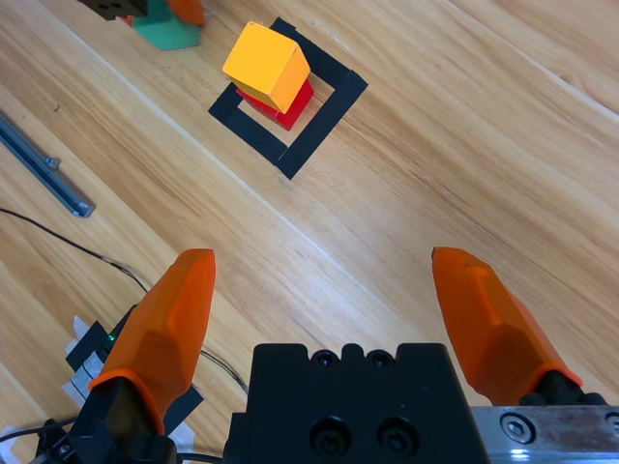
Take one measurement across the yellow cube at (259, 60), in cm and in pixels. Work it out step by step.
Physical span ≈ 5.3 cm
Opposite edges: (234, 46), (302, 85)
Span in pixels = √((302 − 234)² + (85 − 46)²) = 78 px
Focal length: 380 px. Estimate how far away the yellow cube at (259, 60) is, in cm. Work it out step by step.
Depth = focal length × physical span / span in pixels = 380 × 5.3 / 78 = 25.8 cm
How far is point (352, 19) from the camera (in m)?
0.316
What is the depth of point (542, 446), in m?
0.070
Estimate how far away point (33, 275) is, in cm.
38.7
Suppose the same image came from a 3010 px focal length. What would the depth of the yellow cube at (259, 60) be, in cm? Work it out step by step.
Depth = focal length × physical span / span in pixels = 3010 × 5.3 / 78 = 204.5 cm
